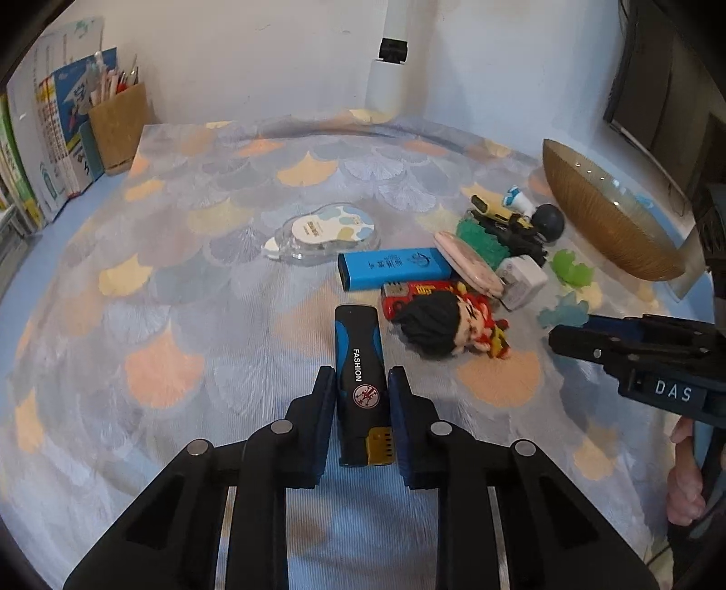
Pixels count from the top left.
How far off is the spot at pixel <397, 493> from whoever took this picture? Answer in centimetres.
10.0 cm
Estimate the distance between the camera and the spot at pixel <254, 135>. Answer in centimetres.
27.1 cm
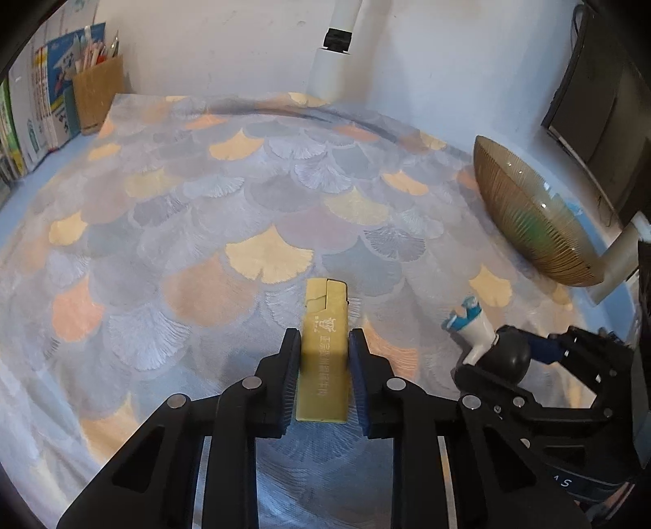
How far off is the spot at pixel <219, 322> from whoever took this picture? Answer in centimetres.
12.4 cm
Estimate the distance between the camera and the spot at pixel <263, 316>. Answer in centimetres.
13.3 cm
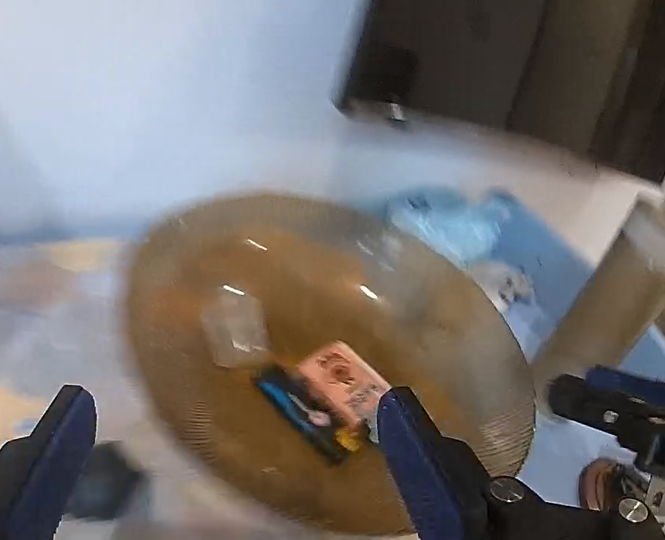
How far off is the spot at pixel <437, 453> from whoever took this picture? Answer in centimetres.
9.1 cm
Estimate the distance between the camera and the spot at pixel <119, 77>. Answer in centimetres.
30.2 cm
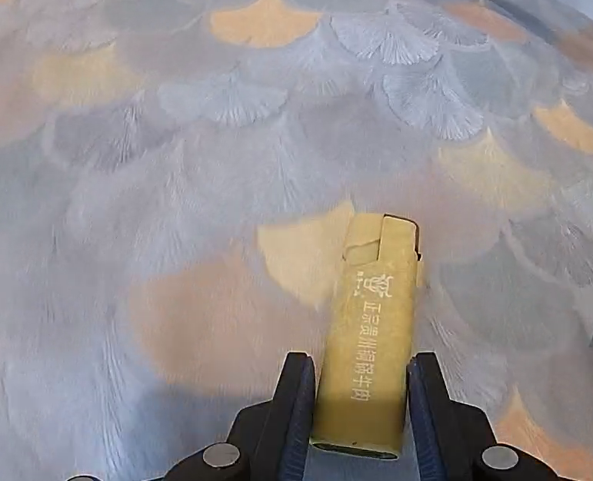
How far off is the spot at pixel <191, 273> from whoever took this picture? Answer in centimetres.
14.2 cm
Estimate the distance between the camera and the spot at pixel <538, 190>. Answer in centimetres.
19.7 cm
